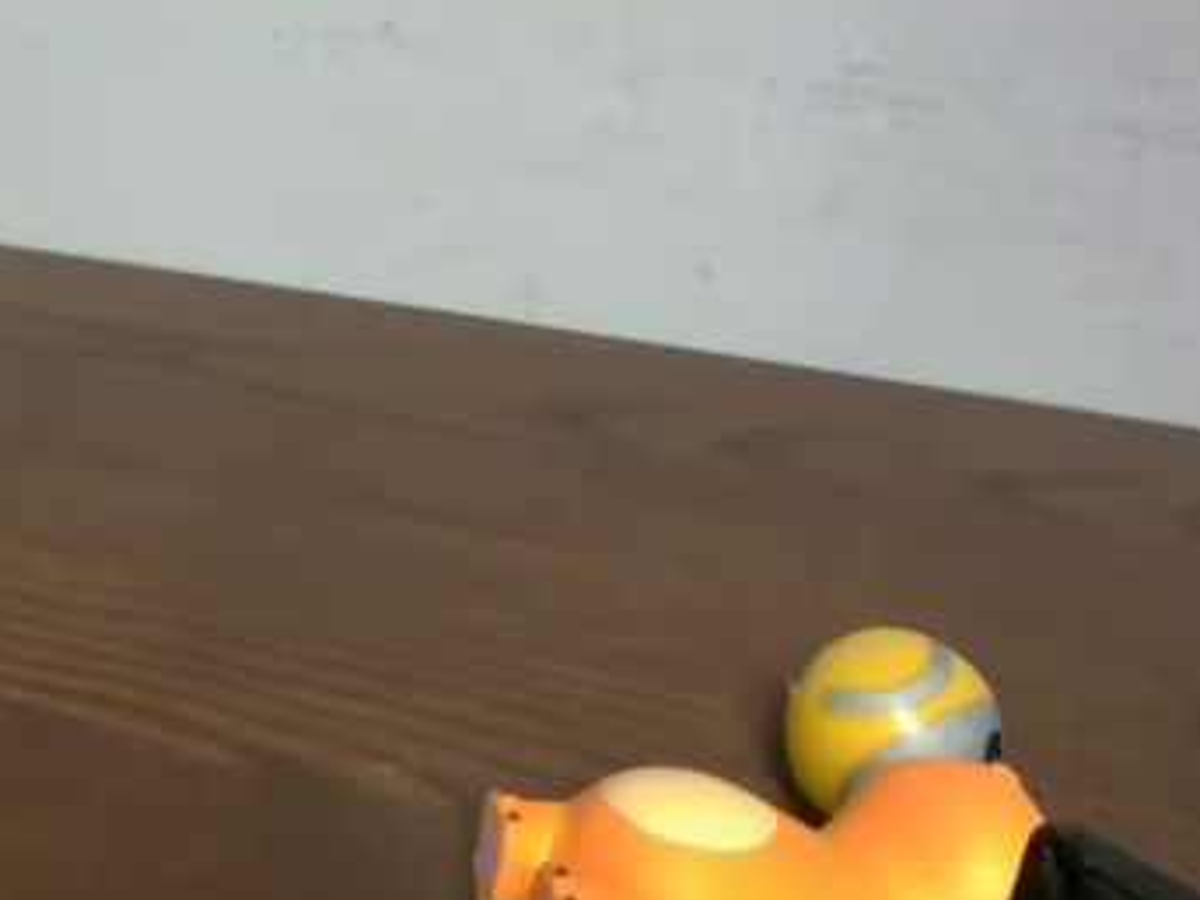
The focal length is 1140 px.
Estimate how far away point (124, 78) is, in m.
0.577
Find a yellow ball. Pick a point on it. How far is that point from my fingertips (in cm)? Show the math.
Where the fingertips would meet: pixel (438, 888), depth ≈ 9.5 cm
Yellow ball: pixel (897, 705), depth ≈ 29.9 cm
Ahead = object depth − fingertip depth = 29.9 − 9.5 = 20.4 cm
Right of the fingertips ≈ 11.9 cm
Down from the fingertips ≈ 2.4 cm
Total distance = √(ahead² + right² + down²) = √(20.4² + 11.9² + 2.4²) = 23.7 cm
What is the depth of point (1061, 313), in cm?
56.4
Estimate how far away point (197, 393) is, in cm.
51.8
